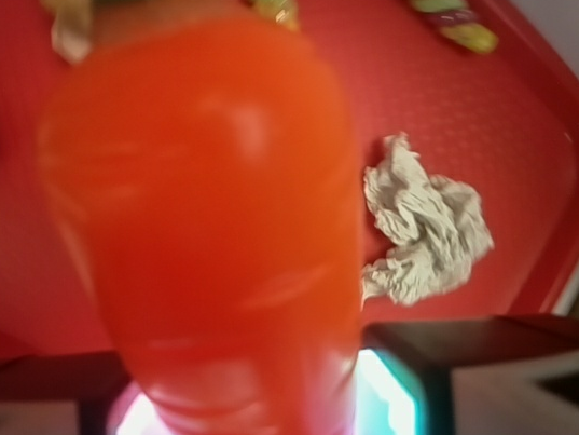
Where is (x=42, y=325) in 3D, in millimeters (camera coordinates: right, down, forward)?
(-120, 52, 159)

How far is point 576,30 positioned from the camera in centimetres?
20.1

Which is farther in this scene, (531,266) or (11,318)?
(531,266)

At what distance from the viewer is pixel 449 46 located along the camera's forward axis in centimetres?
18.7

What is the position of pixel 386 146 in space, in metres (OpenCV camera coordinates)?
(0.046, -0.034, 0.173)

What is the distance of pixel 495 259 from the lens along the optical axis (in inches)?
8.45

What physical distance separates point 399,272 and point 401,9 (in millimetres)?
130

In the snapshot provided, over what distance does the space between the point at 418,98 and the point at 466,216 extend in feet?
0.213

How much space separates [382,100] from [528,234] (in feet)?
0.417

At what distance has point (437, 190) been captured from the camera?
0.577 ft

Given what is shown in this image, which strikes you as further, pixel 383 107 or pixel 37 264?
pixel 383 107

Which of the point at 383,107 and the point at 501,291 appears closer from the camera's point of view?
the point at 383,107

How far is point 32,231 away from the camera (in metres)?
0.152

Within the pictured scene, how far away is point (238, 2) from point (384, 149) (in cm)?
9.8

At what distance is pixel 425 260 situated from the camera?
0.175m

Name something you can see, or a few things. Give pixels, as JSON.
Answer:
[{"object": "carrot", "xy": [207, 236]}]

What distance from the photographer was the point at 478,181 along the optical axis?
20.4 cm

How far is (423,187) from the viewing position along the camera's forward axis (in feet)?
0.559
